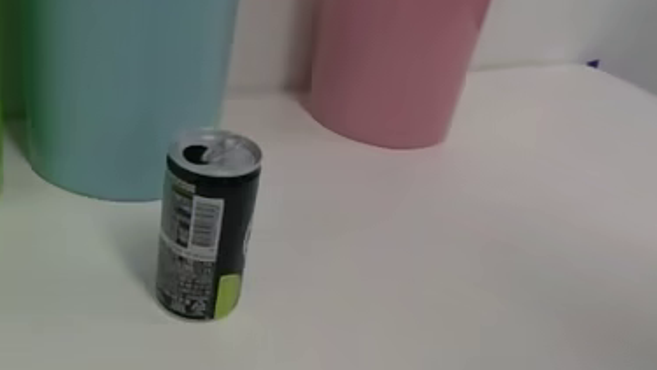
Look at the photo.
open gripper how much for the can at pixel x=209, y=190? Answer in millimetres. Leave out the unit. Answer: 49
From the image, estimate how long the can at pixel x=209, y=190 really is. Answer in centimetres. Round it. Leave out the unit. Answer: 11
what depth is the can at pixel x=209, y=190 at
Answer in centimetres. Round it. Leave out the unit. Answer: 36
